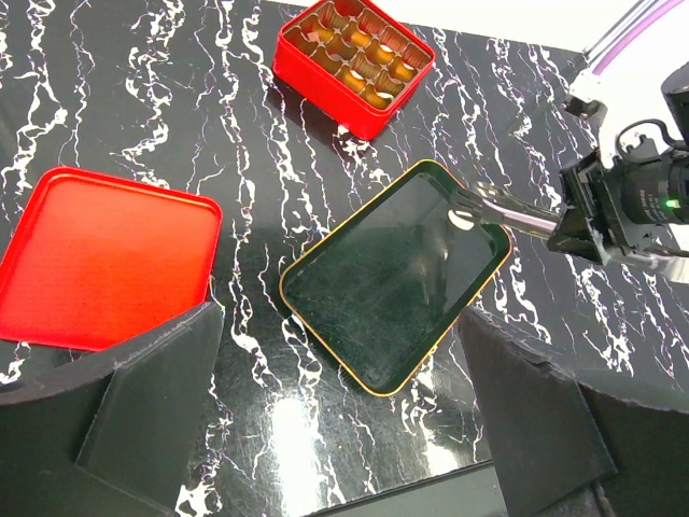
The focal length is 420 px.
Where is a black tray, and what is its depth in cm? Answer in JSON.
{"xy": [388, 280], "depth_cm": 52.6}
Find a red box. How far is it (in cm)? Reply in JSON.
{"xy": [354, 59], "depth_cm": 59.7}
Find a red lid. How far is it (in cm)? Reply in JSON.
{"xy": [102, 260], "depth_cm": 42.8}
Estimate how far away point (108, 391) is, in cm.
7.4
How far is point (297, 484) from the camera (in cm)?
41.1
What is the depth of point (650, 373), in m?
0.618
